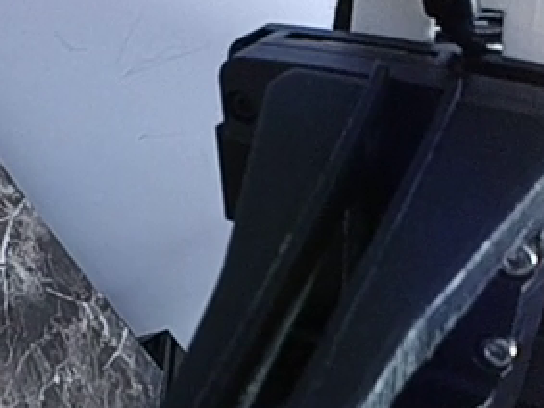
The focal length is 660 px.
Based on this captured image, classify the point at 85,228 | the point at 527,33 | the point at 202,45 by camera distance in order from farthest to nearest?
the point at 85,228, the point at 202,45, the point at 527,33

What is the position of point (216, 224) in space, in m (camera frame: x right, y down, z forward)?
(-0.059, 0.021, 0.698)

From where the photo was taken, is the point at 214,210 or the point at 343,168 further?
the point at 214,210

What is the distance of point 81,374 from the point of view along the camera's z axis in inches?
20.53

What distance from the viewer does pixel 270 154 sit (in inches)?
4.28

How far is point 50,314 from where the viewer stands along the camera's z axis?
1.733ft

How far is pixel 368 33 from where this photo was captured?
0.142m

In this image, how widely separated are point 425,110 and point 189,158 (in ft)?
1.868

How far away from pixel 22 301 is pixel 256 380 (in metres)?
0.455

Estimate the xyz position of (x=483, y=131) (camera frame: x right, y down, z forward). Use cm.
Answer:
(3.3, -1.2, 10.0)

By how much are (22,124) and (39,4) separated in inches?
4.82

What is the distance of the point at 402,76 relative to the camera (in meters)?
0.115

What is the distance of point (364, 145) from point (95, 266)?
0.635 metres

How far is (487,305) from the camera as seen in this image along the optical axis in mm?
109

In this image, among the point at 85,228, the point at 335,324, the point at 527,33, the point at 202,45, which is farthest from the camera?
the point at 85,228

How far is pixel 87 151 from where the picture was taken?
0.653 meters

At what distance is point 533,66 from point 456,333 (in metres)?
0.054

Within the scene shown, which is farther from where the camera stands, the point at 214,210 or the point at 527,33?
the point at 214,210

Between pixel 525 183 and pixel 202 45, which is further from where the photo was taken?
pixel 202 45

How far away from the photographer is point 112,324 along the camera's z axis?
0.627 m

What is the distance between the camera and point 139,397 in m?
0.598

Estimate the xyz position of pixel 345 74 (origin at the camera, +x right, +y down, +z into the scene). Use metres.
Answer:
(0.013, -0.024, 0.119)

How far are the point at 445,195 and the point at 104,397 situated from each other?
19.84 inches
